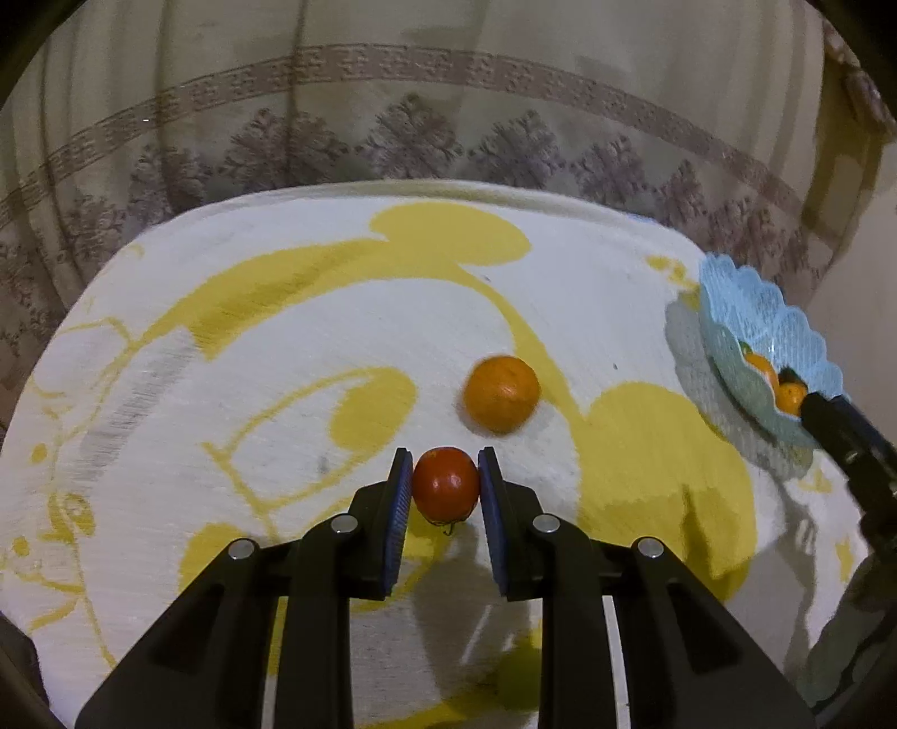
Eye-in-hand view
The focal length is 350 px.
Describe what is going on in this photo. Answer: A black two-fingered gripper holds a small red tomato between its tips, above a white cloth with a yellow pattern. A round orange fruit sits just beyond it, and a light blue scalloped bowl with a few orange items in it is on the right. A patterned curtain hangs behind.
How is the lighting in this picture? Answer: The lighting is somewhat dim and uneven, with soft shadows on the cloth.
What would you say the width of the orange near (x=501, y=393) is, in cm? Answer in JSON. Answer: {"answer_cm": 3.7}
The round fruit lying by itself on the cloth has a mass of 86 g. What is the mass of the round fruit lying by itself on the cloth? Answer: Its mass is 86 g.
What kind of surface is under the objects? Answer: A white cloth with yellow designs
